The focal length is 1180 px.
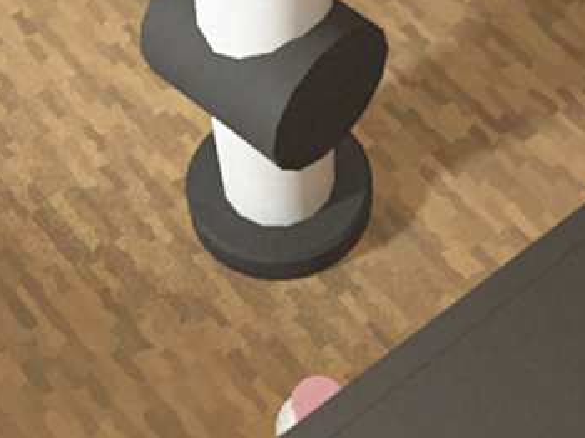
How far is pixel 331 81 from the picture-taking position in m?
0.716

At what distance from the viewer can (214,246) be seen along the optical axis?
2.834 feet

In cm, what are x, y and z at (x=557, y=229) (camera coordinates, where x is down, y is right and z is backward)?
(0.6, 14.0, -61.8)

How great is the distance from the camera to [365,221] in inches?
34.56

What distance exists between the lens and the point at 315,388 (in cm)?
67.9

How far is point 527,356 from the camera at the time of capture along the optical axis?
1.910ft

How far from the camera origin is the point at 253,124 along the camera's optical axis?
71.2cm

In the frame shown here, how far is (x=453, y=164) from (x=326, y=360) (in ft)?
0.635

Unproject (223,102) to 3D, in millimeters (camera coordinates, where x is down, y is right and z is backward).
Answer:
(-70, -42, -722)

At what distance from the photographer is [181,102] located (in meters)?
0.965

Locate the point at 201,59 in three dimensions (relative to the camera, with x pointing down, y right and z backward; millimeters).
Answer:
(-96, -55, -718)

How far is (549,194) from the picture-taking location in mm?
904

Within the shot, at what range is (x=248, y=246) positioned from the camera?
33.57 inches

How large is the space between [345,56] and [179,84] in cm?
11.0
